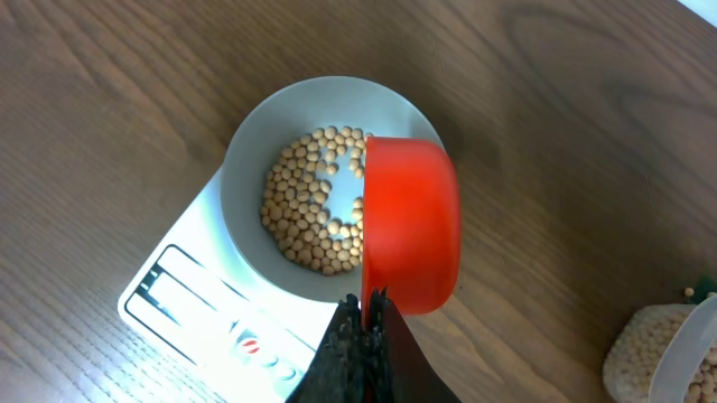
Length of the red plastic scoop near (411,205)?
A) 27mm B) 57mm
B
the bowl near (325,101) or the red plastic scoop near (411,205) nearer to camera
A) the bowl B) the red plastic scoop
B
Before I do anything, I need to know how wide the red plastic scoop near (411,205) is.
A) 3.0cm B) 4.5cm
A
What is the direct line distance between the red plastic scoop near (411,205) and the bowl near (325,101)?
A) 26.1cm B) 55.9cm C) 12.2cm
C
